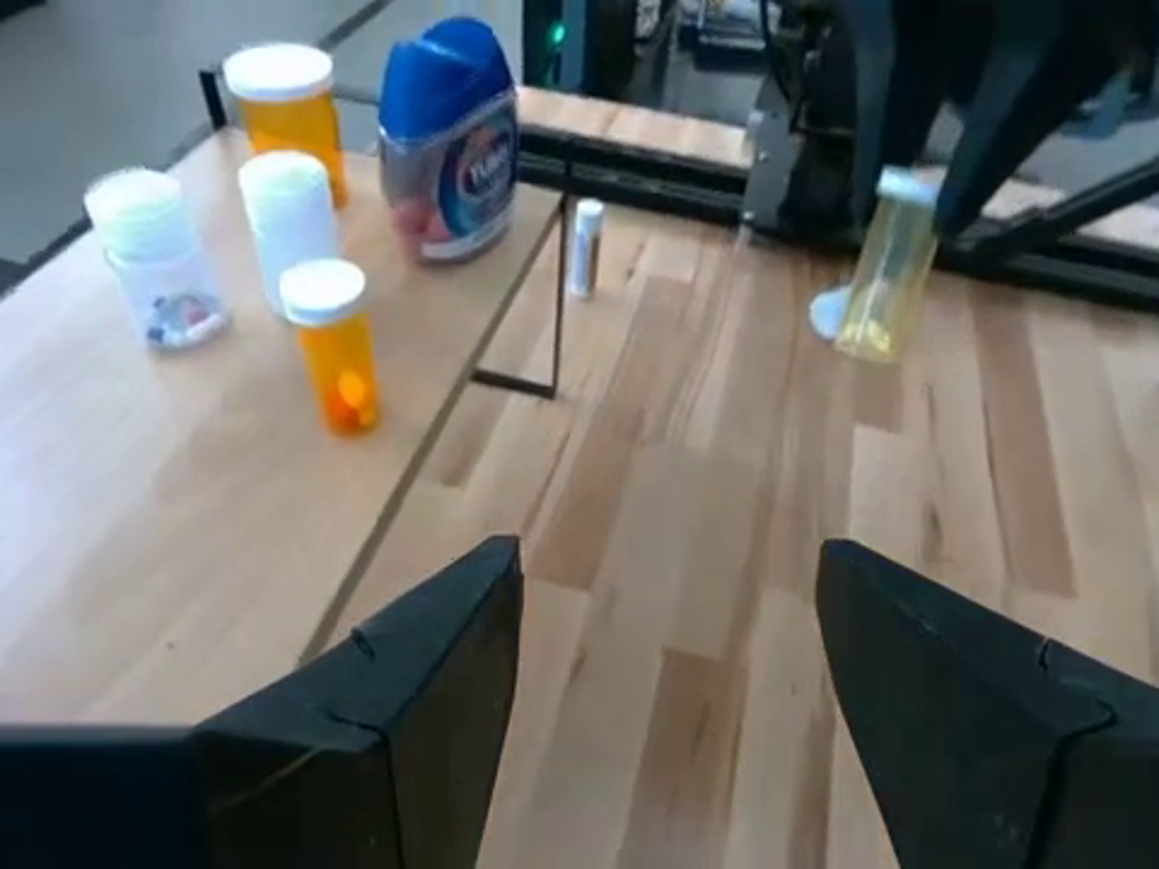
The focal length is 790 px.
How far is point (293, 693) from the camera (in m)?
0.063
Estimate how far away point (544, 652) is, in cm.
39.5
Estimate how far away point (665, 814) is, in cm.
34.7
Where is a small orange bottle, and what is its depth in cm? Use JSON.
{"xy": [327, 281], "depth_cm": 25.1}
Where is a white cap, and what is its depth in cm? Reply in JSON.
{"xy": [278, 71], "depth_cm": 34.1}
